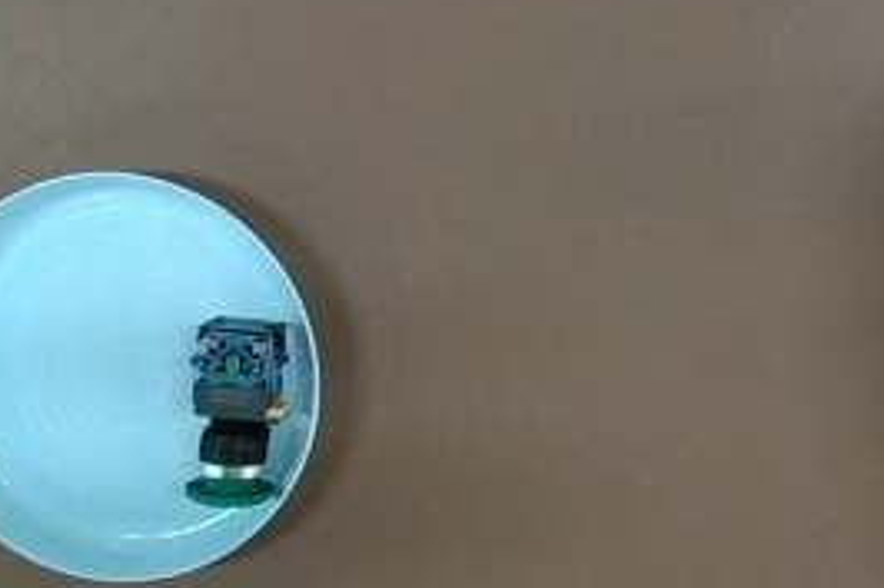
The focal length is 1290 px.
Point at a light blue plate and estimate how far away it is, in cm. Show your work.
Pixel: (64, 300)
Edges: (114, 174), (114, 579)
Size in pixels = 579 - 174 = 405 px
Actual size ≈ 18.3 cm
Depth = focal length × actual size / size in pixels = 1290 × 18.3 / 405 = 58.3 cm
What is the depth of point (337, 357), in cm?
57.9
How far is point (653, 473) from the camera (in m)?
0.57
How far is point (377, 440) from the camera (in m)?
0.58
